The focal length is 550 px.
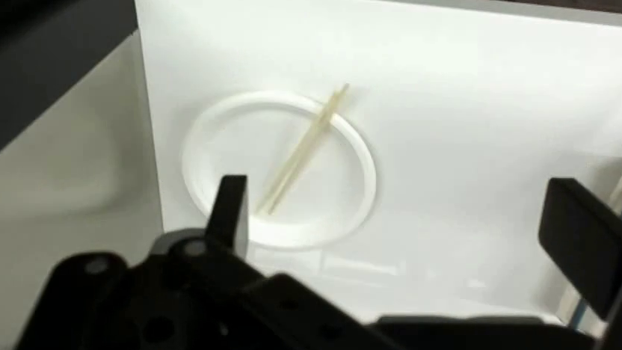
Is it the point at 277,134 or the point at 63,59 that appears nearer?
the point at 63,59

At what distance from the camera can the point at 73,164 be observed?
0.47m

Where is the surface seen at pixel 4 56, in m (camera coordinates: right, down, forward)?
(-0.206, -0.079, 0.356)

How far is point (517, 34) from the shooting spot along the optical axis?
0.51 m

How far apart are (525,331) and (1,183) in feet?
1.24

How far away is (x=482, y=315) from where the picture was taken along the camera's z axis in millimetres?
732

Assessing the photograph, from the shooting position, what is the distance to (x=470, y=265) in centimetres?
68.5

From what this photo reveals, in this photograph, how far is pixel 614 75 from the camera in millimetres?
519

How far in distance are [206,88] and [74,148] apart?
6.50 inches

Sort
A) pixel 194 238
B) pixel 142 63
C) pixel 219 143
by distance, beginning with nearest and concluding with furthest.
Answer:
pixel 194 238 < pixel 142 63 < pixel 219 143

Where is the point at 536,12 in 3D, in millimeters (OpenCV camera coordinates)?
(206, -150, 503)

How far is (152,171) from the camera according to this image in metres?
0.66

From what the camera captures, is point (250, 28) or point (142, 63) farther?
point (142, 63)

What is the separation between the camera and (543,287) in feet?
2.26

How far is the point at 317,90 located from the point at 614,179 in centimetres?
32.2

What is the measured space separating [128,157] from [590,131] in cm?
47.4

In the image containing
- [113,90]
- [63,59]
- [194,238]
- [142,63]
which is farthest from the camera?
[142,63]

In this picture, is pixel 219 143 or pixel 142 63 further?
pixel 219 143

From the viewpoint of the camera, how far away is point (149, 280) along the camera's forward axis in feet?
0.37

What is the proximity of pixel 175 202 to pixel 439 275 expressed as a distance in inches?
13.58

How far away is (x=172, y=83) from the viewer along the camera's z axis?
588 millimetres

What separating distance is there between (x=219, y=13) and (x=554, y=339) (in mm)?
492

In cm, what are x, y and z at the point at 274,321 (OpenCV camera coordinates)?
(-0.6, 2.3, 8.8)
